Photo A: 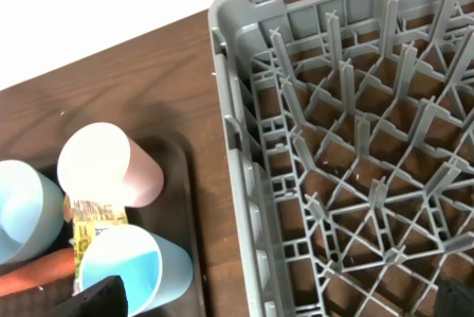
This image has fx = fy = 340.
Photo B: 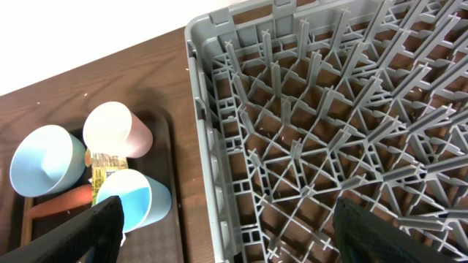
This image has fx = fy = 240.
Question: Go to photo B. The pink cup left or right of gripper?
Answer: Left

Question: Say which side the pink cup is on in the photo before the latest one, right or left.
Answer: Left

